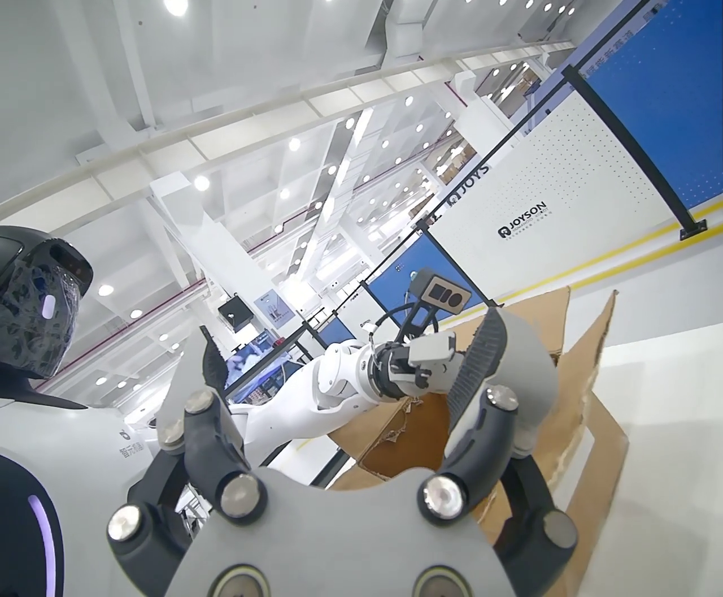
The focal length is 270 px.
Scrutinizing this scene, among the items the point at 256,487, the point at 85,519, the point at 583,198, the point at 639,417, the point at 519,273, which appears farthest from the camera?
the point at 519,273

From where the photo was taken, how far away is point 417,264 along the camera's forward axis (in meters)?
3.01

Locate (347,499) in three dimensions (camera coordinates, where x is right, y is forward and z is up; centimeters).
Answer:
(-0.1, 6.5, -4.6)

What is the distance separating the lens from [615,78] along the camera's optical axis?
1254 millimetres

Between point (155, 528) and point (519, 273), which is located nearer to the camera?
point (155, 528)

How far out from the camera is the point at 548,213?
1.92 m

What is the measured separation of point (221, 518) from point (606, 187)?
2361 mm

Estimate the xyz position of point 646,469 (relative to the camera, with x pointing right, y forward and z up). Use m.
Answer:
(0.366, 0.312, -0.200)

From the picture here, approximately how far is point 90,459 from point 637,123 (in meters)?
2.42

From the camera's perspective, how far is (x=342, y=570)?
0.180ft

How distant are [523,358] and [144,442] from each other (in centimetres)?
52.0

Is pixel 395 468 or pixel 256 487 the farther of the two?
pixel 395 468

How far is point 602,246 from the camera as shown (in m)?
1.81

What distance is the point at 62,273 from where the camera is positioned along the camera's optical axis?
0.41 meters

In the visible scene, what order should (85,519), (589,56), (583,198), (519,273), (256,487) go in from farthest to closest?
(519,273) > (583,198) > (589,56) > (85,519) > (256,487)

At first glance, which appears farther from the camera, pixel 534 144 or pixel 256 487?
pixel 534 144

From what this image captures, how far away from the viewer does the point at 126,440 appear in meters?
0.38

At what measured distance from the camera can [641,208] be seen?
1.52 meters

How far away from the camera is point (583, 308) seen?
1681 mm

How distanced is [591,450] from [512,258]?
2.37 m

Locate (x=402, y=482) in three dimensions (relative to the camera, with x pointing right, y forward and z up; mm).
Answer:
(12, 67, -43)

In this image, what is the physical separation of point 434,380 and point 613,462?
0.27m

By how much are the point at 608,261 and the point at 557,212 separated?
47.8 centimetres
